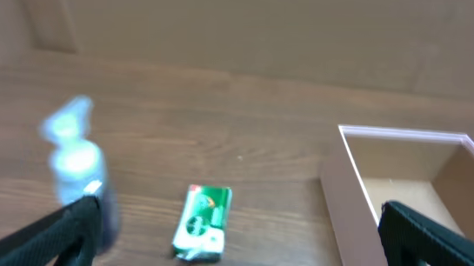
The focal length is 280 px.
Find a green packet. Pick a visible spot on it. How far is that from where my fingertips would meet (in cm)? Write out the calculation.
Where the fingertips would meet: pixel (241, 210), depth ≈ 9.5 cm
Green packet: pixel (199, 239), depth ≈ 30.7 cm
Forward = object depth − fingertip depth = 30.7 − 9.5 = 21.2 cm
Right of the fingertips ≈ -4.8 cm
Down from the fingertips ≈ 10.7 cm
Distance = √(forward² + right² + down²) = √(21.2² + (-4.8)² + 10.7²) = 24.2 cm
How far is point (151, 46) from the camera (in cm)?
64.5
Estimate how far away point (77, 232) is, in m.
0.081
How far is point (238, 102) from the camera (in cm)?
57.5
